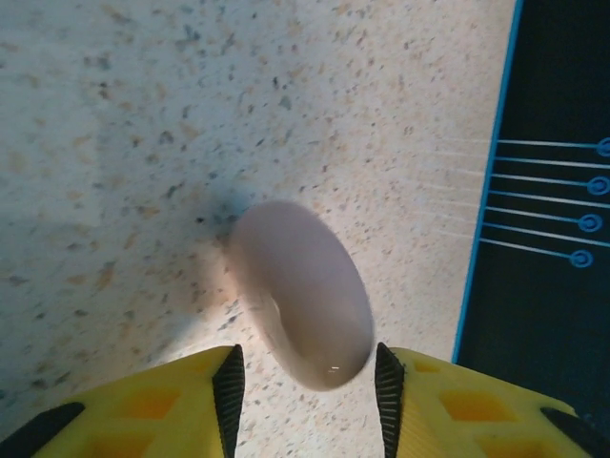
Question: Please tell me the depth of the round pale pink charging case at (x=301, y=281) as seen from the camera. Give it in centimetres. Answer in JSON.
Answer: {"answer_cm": 9.3}

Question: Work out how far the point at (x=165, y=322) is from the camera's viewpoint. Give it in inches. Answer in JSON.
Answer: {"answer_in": 3.8}

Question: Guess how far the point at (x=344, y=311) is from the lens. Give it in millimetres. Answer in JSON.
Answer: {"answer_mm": 92}

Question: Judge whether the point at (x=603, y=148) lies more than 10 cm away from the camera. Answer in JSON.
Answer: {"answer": true}

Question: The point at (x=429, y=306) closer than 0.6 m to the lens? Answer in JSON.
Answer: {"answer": true}

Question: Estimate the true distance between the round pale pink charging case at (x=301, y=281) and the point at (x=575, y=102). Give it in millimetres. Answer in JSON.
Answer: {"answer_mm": 397}

